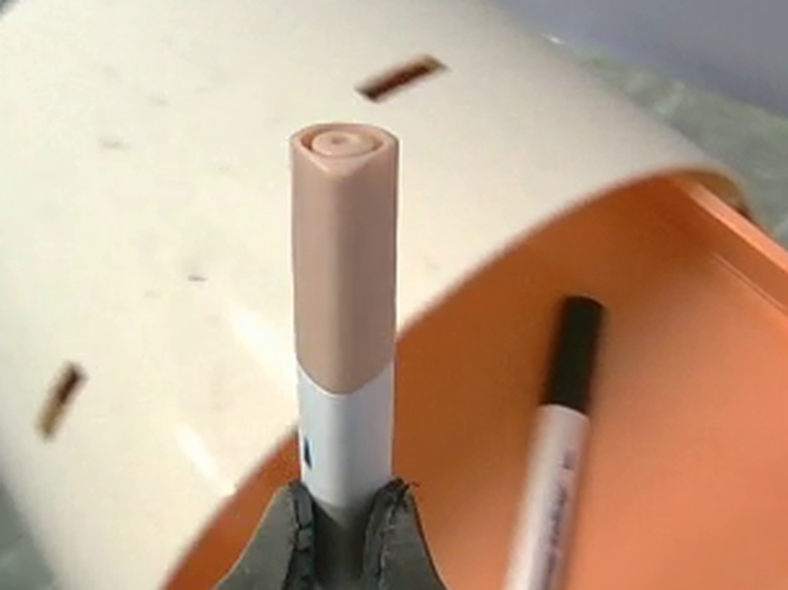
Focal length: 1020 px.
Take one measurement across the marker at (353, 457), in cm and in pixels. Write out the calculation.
Real size ~ 1.1 cm
Opposite edges: (302, 457), (390, 457)
Apparent size = 390 - 302 = 88 px
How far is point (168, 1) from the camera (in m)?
0.268
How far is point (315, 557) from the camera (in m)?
0.118
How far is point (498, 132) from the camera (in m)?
0.234
